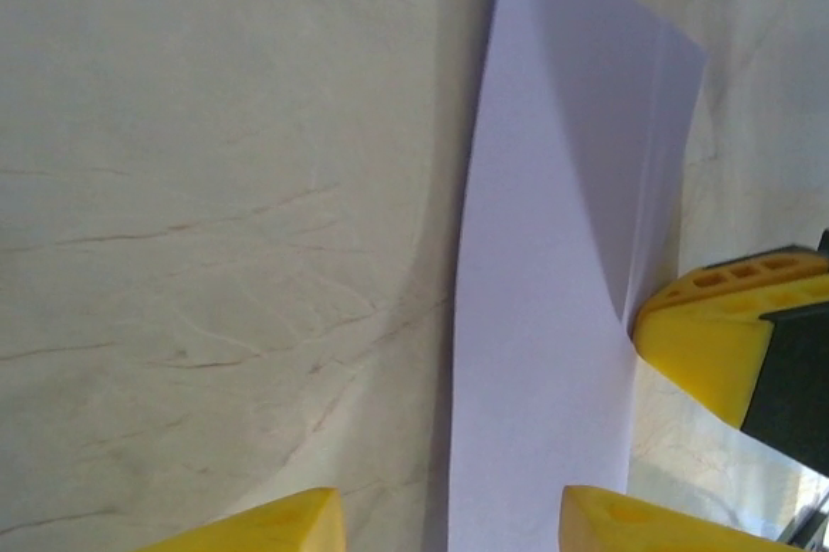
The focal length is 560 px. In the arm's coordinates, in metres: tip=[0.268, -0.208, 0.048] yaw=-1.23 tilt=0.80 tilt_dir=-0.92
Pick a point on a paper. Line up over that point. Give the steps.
Paper: at (591, 83)
Spot straight below the gripper: (345, 453)
Gap right in the picture ≈ 0.077 m
Gap up in the picture ≈ 0.079 m
Picture right, in the arm's axes = (cos(yaw), sin(yaw)) = (cos(-1.23), sin(-1.23)) = (0.334, -0.942)
Picture up, in the arm's axes = (-sin(yaw), cos(yaw)) = (0.942, 0.334)
Move = gap right * picture right + gap up * picture up = 0.077 * (0.334, -0.942) + 0.079 * (0.942, 0.334) = (0.100, -0.046) m
Target = tip + move = (0.268, -0.208) + (0.100, -0.046) = (0.368, -0.254) m
Distance to move = sqrt(0.100^2 + (-0.046)^2) = 0.110 m
Lined up to begin with (within 0.02 m)? 0.110 >= 0.02, so no
